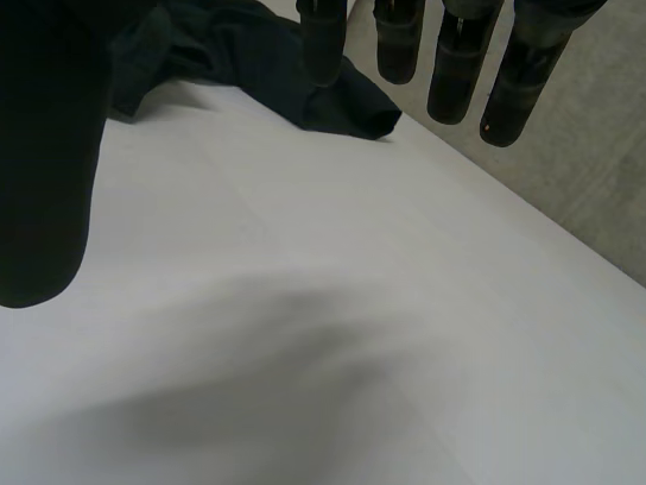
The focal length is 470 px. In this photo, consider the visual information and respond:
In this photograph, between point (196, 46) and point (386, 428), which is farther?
point (196, 46)

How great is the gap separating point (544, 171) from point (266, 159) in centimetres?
49.0

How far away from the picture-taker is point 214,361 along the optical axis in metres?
0.196

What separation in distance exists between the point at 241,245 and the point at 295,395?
102 mm

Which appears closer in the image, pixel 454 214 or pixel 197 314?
pixel 197 314

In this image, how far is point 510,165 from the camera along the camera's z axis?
73.9cm

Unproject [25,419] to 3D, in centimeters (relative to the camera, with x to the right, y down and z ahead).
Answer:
(-9.7, 5.8, 14.7)

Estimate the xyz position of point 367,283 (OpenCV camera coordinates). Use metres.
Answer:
(0.028, 0.026, 0.299)

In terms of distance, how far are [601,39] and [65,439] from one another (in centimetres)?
75.7

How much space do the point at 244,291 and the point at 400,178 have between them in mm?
305

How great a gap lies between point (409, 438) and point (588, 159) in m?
0.594

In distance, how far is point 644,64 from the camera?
0.613 meters

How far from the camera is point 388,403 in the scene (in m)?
0.221

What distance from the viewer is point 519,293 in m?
0.393

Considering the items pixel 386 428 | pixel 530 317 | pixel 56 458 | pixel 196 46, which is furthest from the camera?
pixel 196 46

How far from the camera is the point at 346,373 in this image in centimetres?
22.5

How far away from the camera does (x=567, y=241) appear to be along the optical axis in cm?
62.4

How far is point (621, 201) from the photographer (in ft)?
2.080

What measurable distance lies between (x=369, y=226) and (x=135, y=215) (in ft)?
0.594

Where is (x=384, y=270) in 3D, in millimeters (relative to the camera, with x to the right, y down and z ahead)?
(41, 19, 321)

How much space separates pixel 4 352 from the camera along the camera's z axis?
0.529 ft

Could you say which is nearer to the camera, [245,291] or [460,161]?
[245,291]

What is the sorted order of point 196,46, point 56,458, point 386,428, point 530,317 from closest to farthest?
point 56,458 < point 386,428 < point 530,317 < point 196,46
